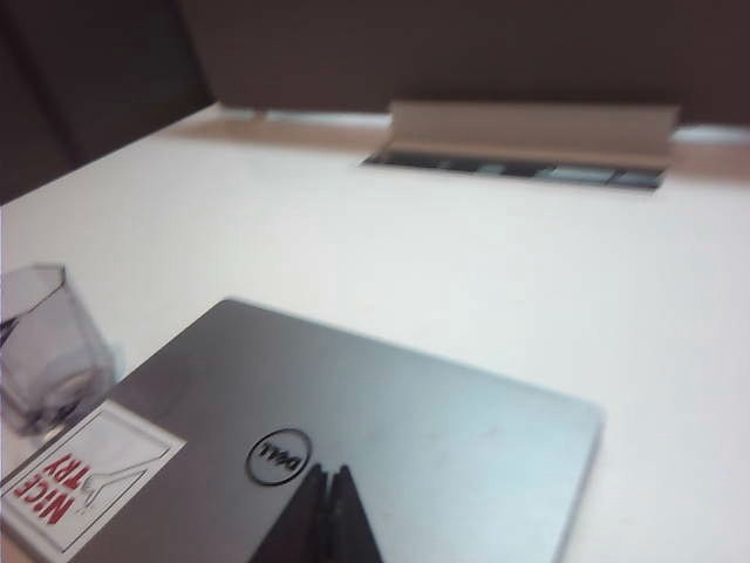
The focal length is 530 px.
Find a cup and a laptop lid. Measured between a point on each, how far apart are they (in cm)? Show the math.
Cup: pixel (46, 345), depth ≈ 37.0 cm
Laptop lid: pixel (388, 412), depth ≈ 33.8 cm
Gap in the image plane ≈ 23.9 cm
Depth gap = 37.0 − 33.8 = 3.2 cm
Distance = √(gap in the image plane² + depth gap²) = √(23.9² + 3.2²) = 24.1 cm
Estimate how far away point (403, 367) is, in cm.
36.8
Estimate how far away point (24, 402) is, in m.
0.384
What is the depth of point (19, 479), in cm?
34.4
